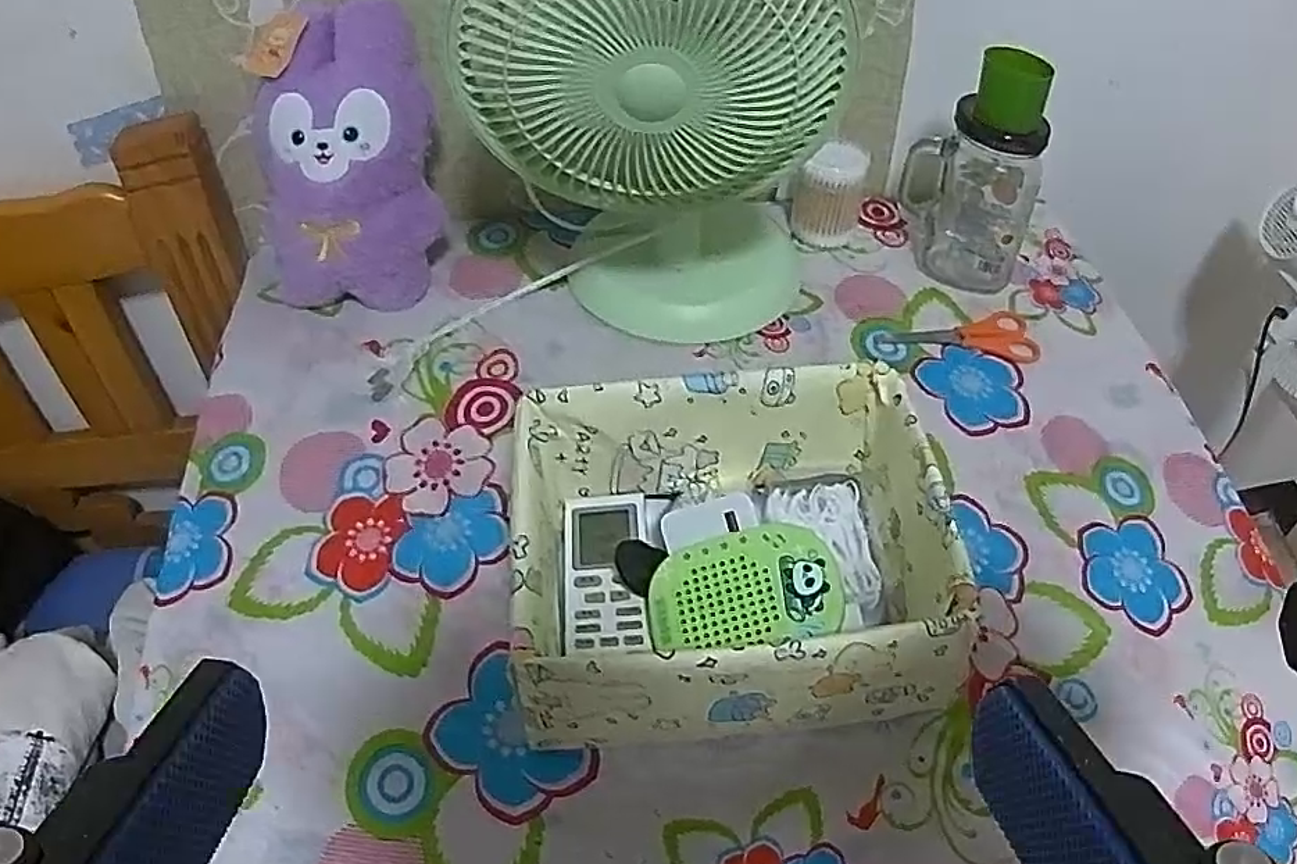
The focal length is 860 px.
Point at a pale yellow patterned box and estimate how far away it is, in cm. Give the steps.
Position in the image: (661, 435)
Endpoints: (724, 376), (752, 732)
Size in the image = sqrt((752 - 724)^2 + (732 - 376)^2) = 357 px
Actual size ≈ 17.3 cm
Distance from the camera = focal length * actual size / size in the image = 860 * 17.3 / 357 = 41.7 cm
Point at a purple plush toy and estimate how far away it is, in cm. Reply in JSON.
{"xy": [353, 216], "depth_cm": 55.9}
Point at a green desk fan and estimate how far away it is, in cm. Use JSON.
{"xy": [654, 40], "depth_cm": 37.8}
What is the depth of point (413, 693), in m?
0.414
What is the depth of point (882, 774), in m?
0.378
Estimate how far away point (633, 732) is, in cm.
36.9
